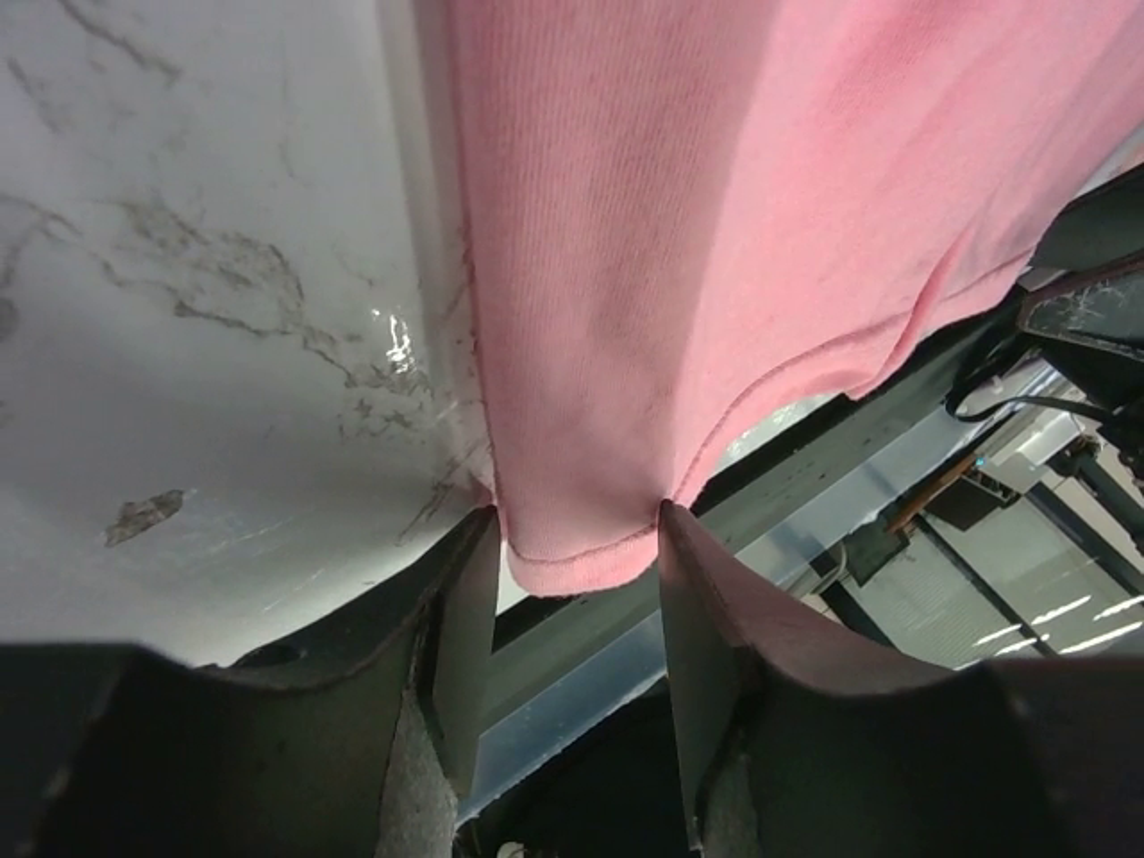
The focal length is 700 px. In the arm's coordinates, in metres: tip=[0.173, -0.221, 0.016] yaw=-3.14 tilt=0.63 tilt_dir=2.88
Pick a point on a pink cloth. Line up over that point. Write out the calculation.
Pink cloth: pixel (733, 197)
Where the gripper would land: (574, 519)
Error right in the picture ≈ 0.029 m
Error up in the picture ≈ 0.071 m
Picture right, in the arm's axes = (cos(yaw), sin(yaw)) = (cos(-3.14), sin(-3.14)) = (-1.000, -0.002)
Picture up, in the arm's axes = (-sin(yaw), cos(yaw)) = (0.002, -1.000)
Move = error right · picture right + error up · picture up = 0.029 · (-1.000, -0.002) + 0.071 · (0.002, -1.000) = (-0.029, -0.071) m
Target = tip + move = (0.173, -0.221) + (-0.029, -0.071) = (0.144, -0.292) m
Distance to move = √((-0.029)² + (-0.071)²) = 0.077 m
Lined up before moving (within 0.02 m)? 0.077 ≥ 0.02, so no
